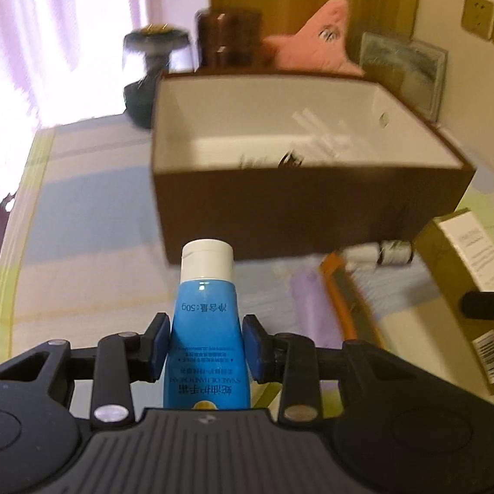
Prompt: If this photo were rotated a quarter turn clockwise, would the white cap at (209, 259) end up below or above the pink star plush?
Response: above

Prompt: Numbering them 1 and 2 from the right in this photo, which gets number 1, the brown canister or the pink star plush?
Response: the pink star plush

Prompt: Suppose the image is mirrored top-to-bottom; is the pink star plush then positioned higher in it than the white cap at (209, 259)?
Response: no

Prompt: Were the photo printed and hung upside down on a wall, which of the white cap at (209, 259) or the brown canister would be seen nearer the ceiling?
Response: the white cap

